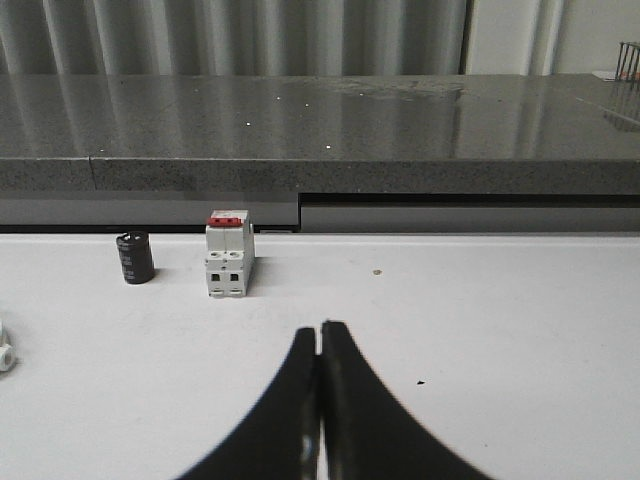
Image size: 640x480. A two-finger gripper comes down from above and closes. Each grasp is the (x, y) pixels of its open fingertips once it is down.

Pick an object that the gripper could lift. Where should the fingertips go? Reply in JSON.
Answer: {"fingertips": [[109, 269], [163, 259]]}

